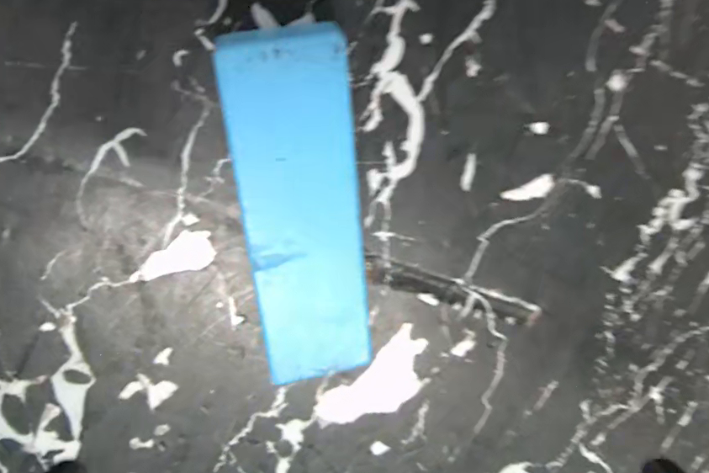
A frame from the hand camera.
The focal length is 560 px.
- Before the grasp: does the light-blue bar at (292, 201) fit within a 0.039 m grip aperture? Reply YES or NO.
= YES
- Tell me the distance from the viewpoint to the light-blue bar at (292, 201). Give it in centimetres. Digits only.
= 13.6
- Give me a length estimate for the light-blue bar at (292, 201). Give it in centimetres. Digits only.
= 8.9
